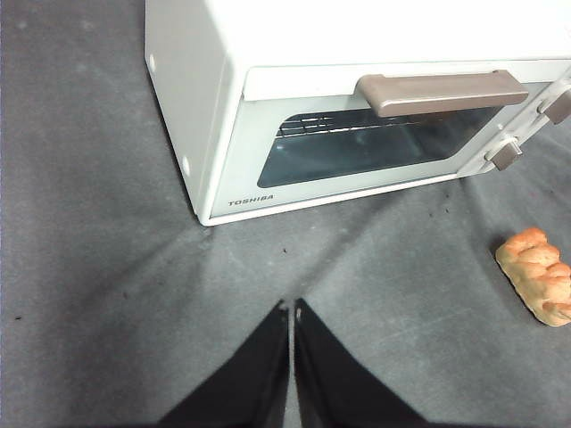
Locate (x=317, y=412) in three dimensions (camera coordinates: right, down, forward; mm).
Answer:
(5, 36, 74)

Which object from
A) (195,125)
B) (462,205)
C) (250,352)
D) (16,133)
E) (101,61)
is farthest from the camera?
(462,205)

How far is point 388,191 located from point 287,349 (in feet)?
1.197

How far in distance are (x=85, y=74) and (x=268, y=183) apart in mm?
262

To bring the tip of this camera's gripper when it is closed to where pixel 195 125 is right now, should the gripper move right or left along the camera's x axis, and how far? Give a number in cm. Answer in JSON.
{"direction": "left", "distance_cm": 7.1}

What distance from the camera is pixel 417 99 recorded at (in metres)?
0.250

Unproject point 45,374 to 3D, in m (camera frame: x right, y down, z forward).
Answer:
(-0.174, 0.113, 0.288)

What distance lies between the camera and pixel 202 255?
1.212ft

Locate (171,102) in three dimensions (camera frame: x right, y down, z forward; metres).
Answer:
(-0.106, -0.098, 0.356)

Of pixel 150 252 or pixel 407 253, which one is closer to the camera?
pixel 150 252

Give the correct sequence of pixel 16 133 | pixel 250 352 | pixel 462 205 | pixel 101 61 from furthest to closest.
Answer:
pixel 462 205
pixel 101 61
pixel 16 133
pixel 250 352

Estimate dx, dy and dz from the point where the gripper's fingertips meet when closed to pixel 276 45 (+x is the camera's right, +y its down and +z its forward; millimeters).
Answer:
(-8, -116, 82)

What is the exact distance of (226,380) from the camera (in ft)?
0.251

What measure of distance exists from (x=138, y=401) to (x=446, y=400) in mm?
260

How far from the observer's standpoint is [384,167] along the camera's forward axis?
0.399 metres

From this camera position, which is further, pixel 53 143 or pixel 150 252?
pixel 53 143

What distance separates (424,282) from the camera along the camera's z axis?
1.395ft

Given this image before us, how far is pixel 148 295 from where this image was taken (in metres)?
0.337

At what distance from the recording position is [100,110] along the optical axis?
0.422m

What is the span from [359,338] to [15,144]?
361 millimetres

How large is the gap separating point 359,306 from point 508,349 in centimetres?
16.5

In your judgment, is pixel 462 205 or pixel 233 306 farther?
pixel 462 205

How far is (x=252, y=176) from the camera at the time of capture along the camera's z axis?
1.032 ft

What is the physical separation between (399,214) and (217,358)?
0.258 metres

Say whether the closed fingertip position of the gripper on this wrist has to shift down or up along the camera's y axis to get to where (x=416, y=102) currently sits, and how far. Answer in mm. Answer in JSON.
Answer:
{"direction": "up", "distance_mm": 96}

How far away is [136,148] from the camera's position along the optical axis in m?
0.410

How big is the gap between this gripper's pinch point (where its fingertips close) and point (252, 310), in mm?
234
